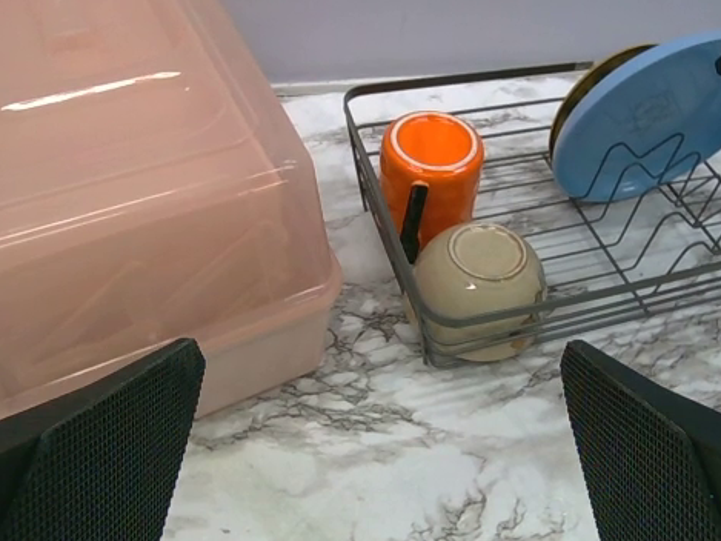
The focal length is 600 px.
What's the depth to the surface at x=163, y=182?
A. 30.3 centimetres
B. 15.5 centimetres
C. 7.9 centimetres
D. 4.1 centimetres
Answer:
A.
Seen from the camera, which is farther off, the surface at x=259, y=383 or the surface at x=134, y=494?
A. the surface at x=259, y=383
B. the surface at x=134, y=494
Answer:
A.
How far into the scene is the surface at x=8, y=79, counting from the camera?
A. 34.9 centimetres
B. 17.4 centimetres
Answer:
A.
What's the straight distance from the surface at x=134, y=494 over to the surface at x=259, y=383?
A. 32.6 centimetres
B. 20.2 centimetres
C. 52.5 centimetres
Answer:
A.
